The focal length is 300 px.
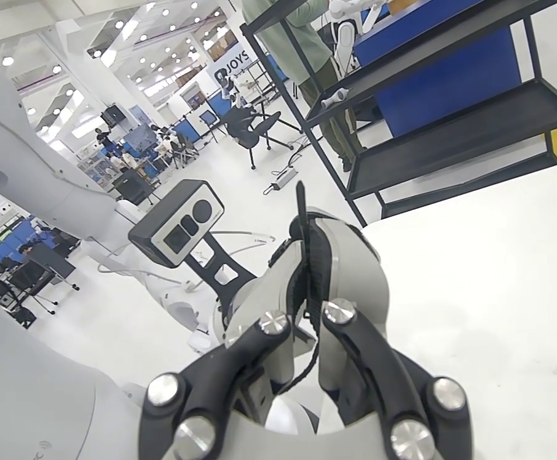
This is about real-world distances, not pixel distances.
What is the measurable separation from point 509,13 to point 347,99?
0.503 meters

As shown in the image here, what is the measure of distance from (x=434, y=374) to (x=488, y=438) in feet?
0.237

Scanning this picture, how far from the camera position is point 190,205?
0.774 ft

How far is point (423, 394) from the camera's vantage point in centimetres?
6.9

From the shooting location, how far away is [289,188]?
2935 millimetres

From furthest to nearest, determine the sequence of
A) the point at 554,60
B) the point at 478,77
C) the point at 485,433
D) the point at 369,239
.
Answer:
the point at 554,60, the point at 478,77, the point at 369,239, the point at 485,433

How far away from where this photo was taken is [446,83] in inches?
50.58

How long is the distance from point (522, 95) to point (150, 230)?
1.333 m

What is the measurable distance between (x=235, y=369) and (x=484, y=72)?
64.54 inches

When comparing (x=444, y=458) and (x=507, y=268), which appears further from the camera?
(x=507, y=268)

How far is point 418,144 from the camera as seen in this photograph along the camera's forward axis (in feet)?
3.786

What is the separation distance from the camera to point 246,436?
0.200 feet

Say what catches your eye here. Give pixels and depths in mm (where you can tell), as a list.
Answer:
- table [542, 311]: 268 mm
- zip tie [300, 204]

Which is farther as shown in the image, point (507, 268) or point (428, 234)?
point (428, 234)

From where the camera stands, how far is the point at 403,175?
1.064m

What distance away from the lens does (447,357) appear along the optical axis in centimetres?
29.5

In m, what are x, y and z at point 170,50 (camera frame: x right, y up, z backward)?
(-2.119, 3.623, -6.039)

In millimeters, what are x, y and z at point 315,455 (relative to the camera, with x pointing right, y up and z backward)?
(8, -46, -57)
